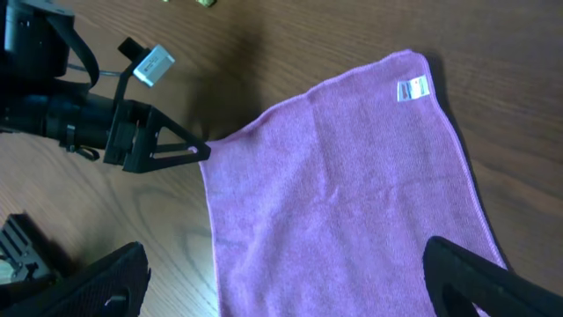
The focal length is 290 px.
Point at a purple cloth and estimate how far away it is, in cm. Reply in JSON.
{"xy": [339, 183], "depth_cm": 32.7}
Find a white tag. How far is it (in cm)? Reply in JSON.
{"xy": [413, 89], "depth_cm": 31.6}
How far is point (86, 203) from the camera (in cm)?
47.9
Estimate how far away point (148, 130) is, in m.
0.277
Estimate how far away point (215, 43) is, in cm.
43.9
